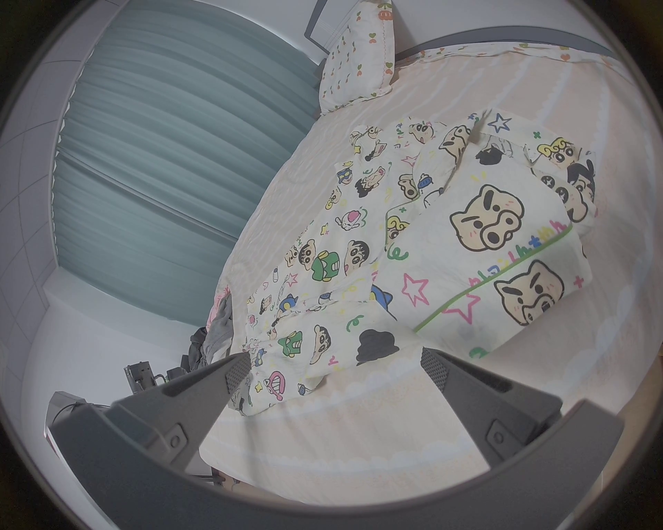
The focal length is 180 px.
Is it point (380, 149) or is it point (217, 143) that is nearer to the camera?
point (380, 149)

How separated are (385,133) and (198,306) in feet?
8.437

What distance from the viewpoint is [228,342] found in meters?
0.536

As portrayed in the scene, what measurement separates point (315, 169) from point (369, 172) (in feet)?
1.003

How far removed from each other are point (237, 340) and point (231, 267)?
73.4 cm

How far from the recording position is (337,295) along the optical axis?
0.626ft

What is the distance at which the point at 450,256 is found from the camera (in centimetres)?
10.9

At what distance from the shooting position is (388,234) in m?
0.191

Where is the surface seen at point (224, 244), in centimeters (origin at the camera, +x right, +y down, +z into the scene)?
(-105.5, -20.3, 161.4)

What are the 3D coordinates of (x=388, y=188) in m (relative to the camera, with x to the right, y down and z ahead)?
(0.079, -0.103, 0.225)

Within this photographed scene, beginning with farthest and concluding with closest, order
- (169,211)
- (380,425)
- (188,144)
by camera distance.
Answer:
(169,211) → (188,144) → (380,425)

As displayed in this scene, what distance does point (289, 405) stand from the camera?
21.7cm

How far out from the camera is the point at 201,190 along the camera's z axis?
127.3 centimetres

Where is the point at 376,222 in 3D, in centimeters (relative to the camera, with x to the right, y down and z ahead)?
(5.9, -5.6, 22.8)

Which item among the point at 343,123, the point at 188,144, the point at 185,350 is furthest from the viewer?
the point at 185,350

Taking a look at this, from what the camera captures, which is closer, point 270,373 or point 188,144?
point 270,373

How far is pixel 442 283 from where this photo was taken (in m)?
0.112

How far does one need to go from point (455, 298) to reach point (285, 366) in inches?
9.30

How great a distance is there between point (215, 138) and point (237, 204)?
1.949ft

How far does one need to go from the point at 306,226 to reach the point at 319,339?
26.3 centimetres

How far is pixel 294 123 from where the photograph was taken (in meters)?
1.206

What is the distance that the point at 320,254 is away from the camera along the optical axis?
0.280 meters

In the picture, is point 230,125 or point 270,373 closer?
point 270,373
